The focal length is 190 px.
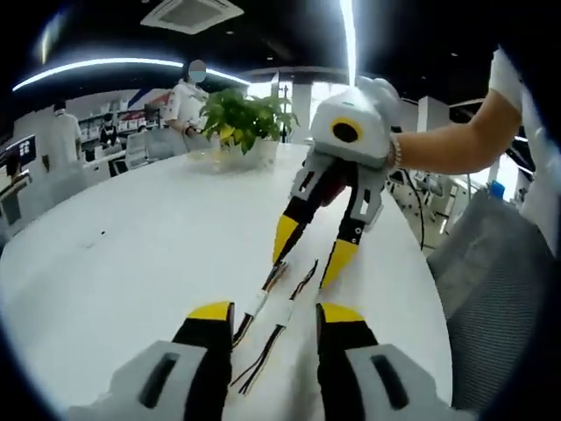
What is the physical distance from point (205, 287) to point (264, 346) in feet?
0.321

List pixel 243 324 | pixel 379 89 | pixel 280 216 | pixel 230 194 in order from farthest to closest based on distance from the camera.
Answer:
pixel 230 194, pixel 280 216, pixel 243 324, pixel 379 89

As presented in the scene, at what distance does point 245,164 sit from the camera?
2.172 feet

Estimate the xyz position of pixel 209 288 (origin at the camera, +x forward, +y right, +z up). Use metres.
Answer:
(0.193, -0.080, -0.083)

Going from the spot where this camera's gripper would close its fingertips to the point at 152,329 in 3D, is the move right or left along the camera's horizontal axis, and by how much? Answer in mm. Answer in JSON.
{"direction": "left", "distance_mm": 126}

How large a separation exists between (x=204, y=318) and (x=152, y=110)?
13.299ft

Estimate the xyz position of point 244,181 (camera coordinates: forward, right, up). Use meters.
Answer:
(0.555, -0.108, 0.109)

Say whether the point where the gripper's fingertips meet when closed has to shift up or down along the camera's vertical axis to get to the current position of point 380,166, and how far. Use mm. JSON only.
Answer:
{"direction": "up", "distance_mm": 102}

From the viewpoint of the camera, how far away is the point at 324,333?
8.0 cm

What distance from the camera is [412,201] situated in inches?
106.81

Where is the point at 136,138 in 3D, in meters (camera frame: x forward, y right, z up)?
(1.847, -2.001, 1.102)

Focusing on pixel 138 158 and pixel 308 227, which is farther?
pixel 138 158

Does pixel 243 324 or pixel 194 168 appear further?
pixel 194 168

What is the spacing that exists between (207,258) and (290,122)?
637 millimetres

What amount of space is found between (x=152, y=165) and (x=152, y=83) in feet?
15.135

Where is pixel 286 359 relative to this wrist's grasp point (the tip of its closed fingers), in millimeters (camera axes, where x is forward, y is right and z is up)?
(3, 9, -74)

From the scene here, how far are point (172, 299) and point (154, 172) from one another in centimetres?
70.7

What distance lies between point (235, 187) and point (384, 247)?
398 millimetres

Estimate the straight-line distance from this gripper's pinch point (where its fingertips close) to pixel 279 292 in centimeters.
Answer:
8.2

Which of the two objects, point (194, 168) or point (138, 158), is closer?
point (194, 168)

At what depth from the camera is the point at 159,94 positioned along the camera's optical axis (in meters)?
3.312

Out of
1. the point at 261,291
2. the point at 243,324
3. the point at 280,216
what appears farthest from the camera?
the point at 280,216

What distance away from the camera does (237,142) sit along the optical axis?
574 mm

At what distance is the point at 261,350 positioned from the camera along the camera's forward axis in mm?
134

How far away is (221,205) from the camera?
39.1 cm

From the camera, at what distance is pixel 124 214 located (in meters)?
0.330

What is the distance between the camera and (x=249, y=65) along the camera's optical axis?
11.506ft
